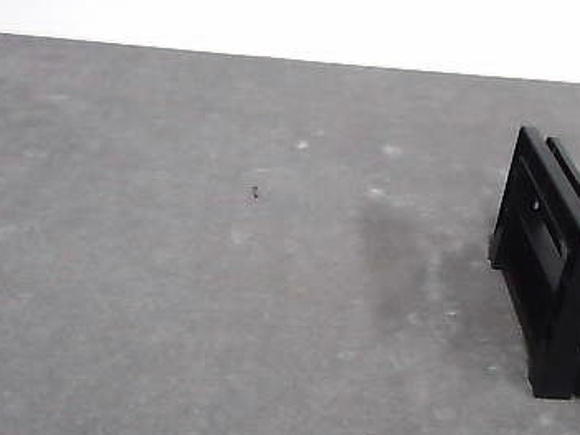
I want to know how far point (x=451, y=270) is from the camera.

0.403 m

Where along the depth axis is point (x=524, y=33), counting from the camera?

0.707 m

How far is point (x=379, y=57) located from point (x=404, y=63)?

0.025 m

Compute the depth of point (x=379, y=57) in camera coordinates.

0.722 m

